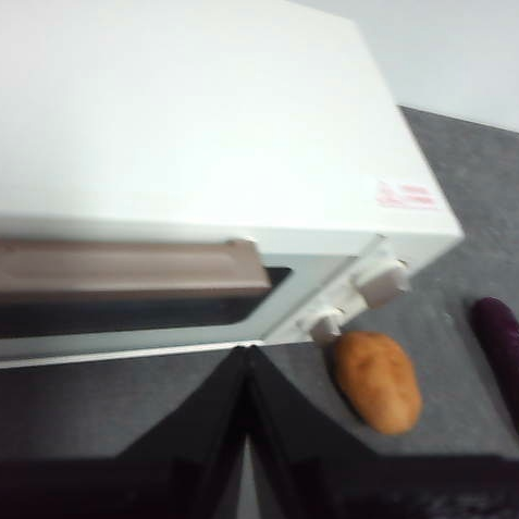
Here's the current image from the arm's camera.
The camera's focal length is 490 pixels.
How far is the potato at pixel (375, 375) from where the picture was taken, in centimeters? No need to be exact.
Depth: 43 cm.
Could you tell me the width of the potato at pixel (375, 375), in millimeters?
65 mm, roughly.
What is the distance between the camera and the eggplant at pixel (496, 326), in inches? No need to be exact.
22 in from the camera.
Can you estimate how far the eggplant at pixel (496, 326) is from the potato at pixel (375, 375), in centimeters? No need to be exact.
Straight line: 22 cm.
